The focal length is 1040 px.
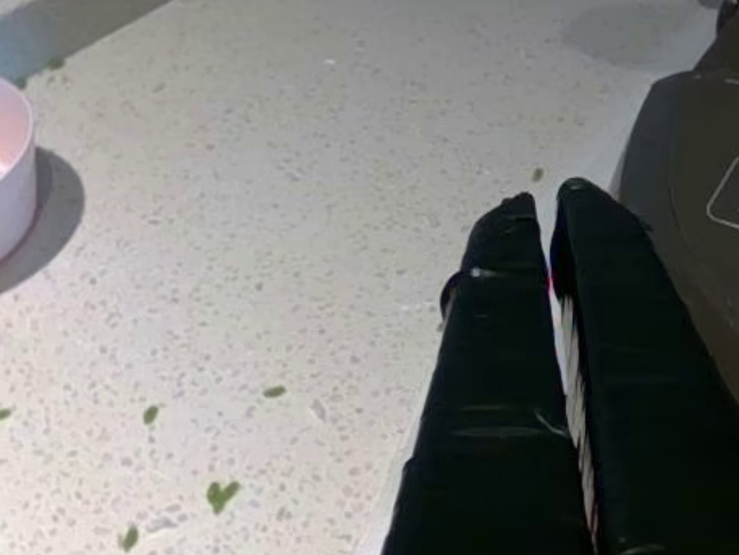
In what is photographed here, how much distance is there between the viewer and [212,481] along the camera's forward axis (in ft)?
1.23

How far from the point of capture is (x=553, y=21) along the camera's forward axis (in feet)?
1.90

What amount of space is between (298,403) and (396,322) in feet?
0.18

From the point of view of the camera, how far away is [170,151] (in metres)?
0.51

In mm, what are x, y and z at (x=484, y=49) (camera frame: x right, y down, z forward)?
(64, -123, 561)

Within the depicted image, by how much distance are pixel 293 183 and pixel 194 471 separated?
0.16m

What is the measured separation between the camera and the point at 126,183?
49.9 cm

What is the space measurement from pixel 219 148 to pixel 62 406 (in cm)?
16.1

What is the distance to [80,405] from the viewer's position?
40.5 centimetres

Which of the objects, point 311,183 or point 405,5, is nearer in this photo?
point 311,183

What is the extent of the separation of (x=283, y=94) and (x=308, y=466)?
0.761 feet

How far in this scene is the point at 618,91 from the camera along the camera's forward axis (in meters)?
0.53

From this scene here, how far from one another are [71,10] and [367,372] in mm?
289

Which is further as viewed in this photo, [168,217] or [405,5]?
[405,5]

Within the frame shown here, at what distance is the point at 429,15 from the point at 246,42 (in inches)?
4.05

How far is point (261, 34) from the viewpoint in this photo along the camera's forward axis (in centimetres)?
58.5

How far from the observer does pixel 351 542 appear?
352 millimetres

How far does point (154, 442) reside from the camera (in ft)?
1.28

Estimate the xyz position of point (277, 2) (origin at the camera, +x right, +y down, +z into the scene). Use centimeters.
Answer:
(-5.1, -15.9, 61.0)

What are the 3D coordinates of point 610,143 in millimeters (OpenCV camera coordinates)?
(117, -64, 492)
